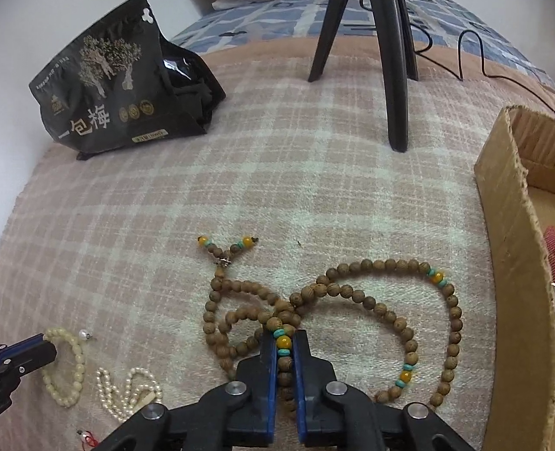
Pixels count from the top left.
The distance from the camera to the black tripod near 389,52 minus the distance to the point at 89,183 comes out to -9.9 cm.
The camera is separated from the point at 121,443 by 4.2 cm.
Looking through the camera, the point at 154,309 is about 14.8 cm away.
